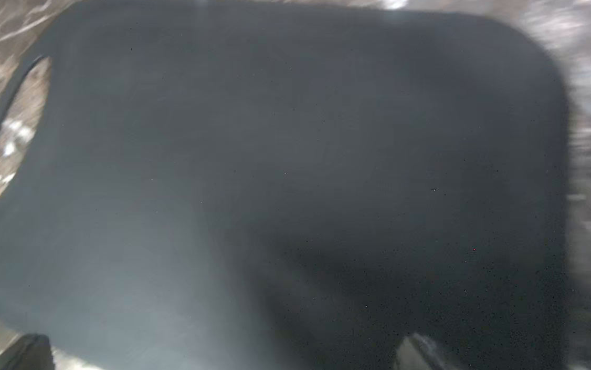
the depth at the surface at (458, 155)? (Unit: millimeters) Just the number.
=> 174
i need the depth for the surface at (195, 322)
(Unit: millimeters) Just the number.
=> 162
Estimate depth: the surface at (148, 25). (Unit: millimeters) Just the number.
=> 186
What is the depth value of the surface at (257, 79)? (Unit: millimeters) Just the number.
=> 179
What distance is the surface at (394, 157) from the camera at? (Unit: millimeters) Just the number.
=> 174
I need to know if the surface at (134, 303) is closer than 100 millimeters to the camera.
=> No.
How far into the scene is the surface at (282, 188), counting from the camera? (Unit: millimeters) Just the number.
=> 171
